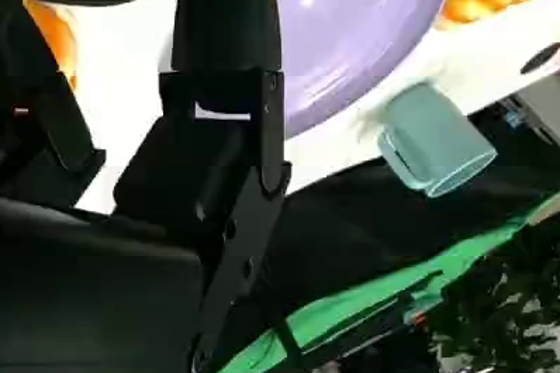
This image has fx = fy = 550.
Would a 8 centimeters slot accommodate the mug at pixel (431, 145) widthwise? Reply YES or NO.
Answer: NO
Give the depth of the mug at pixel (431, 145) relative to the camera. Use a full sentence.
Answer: In this image, the depth of the mug at pixel (431, 145) is roughly 20.3 inches.
